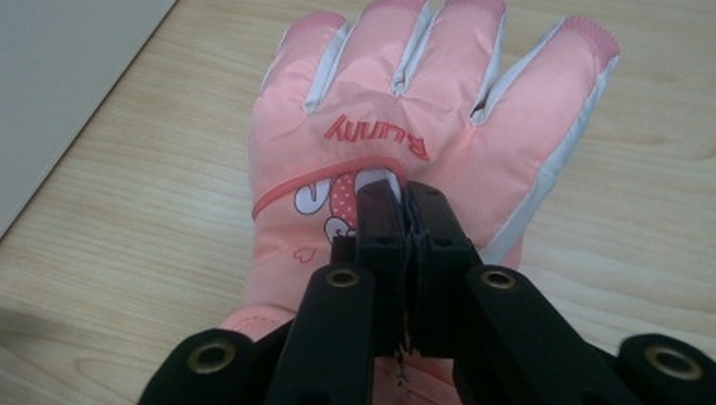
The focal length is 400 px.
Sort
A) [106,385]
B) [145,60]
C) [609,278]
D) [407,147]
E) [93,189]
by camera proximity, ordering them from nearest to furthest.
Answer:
[407,147] → [106,385] → [609,278] → [93,189] → [145,60]

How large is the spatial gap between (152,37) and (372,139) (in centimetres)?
27.3

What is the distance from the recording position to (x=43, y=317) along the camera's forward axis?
0.212 meters

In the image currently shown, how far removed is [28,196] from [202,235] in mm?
112

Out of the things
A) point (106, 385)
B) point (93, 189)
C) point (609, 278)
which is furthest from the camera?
point (93, 189)

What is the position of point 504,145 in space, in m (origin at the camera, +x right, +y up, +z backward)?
(0.042, 0.017, -0.116)

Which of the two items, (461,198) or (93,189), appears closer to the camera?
(461,198)

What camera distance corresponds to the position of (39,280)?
0.221 meters

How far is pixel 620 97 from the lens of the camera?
27.9 centimetres

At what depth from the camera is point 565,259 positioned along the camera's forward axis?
0.739ft

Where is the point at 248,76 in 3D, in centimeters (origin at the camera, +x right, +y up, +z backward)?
(-7.9, 9.1, -28.8)

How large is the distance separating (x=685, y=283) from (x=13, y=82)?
1.252ft

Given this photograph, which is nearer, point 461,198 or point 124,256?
point 461,198

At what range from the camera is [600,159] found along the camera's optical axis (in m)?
0.255

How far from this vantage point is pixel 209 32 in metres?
0.310

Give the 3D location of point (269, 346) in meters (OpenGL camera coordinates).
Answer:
(-0.014, -0.022, -0.062)

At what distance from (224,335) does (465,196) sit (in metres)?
0.083

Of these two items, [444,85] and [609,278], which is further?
[609,278]

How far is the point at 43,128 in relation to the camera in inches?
9.38

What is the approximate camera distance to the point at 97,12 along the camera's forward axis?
0.835 ft

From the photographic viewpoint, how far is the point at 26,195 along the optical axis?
0.239 metres

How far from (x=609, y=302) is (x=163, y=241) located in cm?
24.9

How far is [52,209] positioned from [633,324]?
335mm
